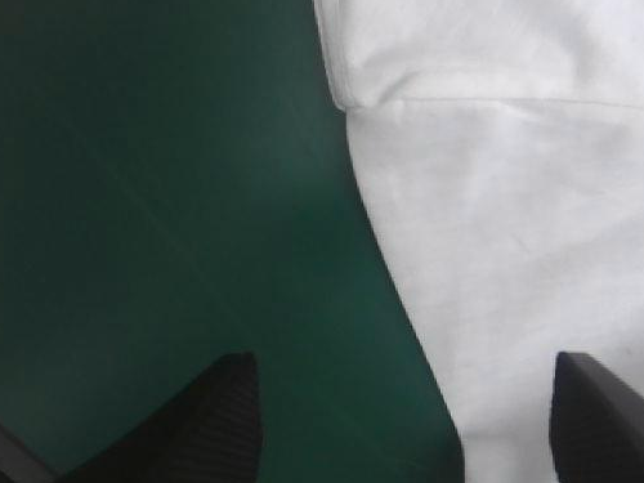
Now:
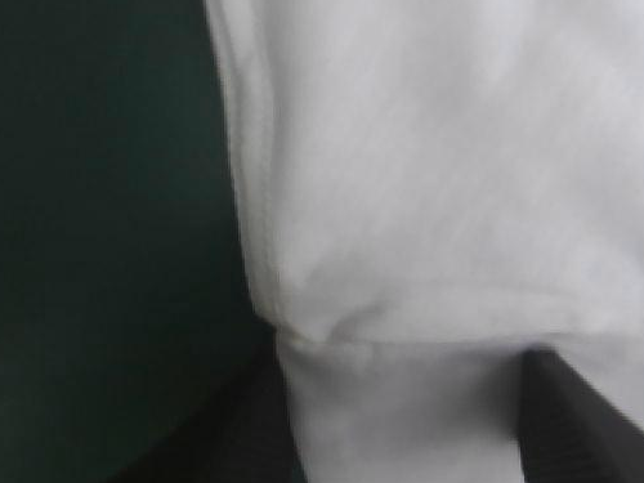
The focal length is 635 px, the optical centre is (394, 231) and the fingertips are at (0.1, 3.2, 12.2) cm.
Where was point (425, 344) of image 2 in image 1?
[436, 99]
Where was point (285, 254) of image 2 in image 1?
[350, 51]
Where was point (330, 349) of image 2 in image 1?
[378, 107]
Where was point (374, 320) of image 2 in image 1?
[404, 84]
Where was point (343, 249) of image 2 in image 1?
[383, 47]
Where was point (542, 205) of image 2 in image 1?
[501, 13]
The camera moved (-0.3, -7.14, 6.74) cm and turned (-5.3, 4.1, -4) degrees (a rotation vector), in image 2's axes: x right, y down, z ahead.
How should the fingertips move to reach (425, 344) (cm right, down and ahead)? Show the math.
Same point in image 1: (436, 99)
Lens distortion: small
With the camera's turn undone = (436, 99) rotated by (5.3, -4.1, 4) degrees = (402, 39)
Shift in y = 39 - 344 = -305 px
Pixels from centre = 39 - 231 = -192 px
Depth = (focal length * move down - pixels from centre * move ahead) / shift = (635 * (-7.14) - (-192) * 6.74) / (-305) = (-4533.9 - (-1294.08)) / (-305) = -3239.82 / (-305) = 10.6 cm
Right of the camera = (x - centre x) * depth / focal length = (425 - 394) * 10.6 / 635 = 0.5 cm
Down from the camera = (y - centre y) * depth / focal length = (344 - 231) * 10.6 / 635 = 1.9 cm
From the fingertips = (right, down, depth) - fingertips = (0.5, 1.9, 10.6) - (0.1, 3.2, 12.2) = (0.4, -1.3, -1.6) cm
Would the fingertips close on that exact spot? no
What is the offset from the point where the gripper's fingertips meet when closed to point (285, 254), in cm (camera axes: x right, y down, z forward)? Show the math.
Same point in image 1: (350, 51)
Lens distortion: small
With the camera's turn undone = (350, 51) rotated by (5.3, -4.1, 4) degrees = (317, -20)
Shift in y = -20 - 254 = -274 px
Pixels from centre = -20 - 231 = -251 px
Depth = (focal length * move down - pixels from centre * move ahead) / shift = (635 * (-7.14) - (-251) * 6.74) / (-274) = (-4533.9 - (-1691.74)) / (-274) = -2842.16 / (-274) = 10.4 cm
Right of the camera = (x - centre x) * depth / focal length = (285 - 394) * 10.4 / 635 = -1.8 cm
Down from the camera = (y - centre y) * depth / focal length = (254 - 231) * 10.4 / 635 = 0.4 cm
From the fingertips = (right, down, depth) - fingertips = (-1.8, 0.4, 10.4) - (0.1, 3.2, 12.2) = (-1.9, -2.8, -1.8) cm
Would the fingertips close on that exact spot? no
